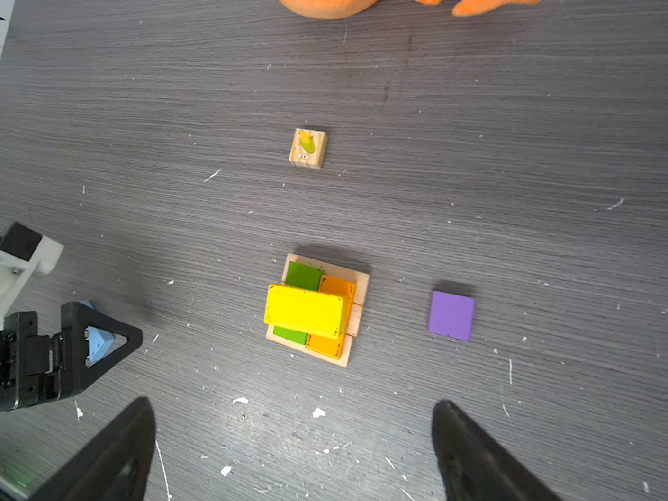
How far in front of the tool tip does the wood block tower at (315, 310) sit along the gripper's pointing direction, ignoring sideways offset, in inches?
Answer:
Approx. 5 in.
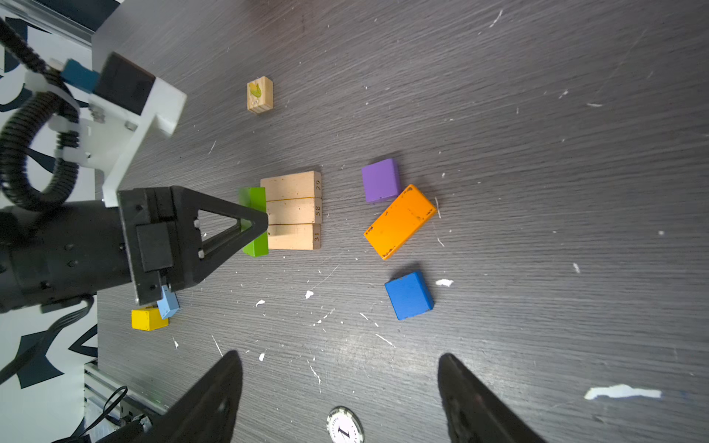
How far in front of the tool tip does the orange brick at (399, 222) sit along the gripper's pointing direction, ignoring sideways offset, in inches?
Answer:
Approx. 5 in.
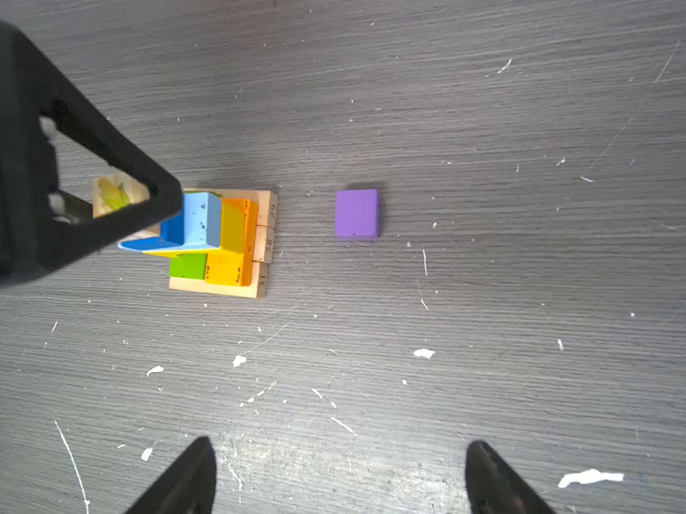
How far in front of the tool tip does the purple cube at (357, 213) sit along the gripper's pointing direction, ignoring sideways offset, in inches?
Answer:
Approx. 6 in.
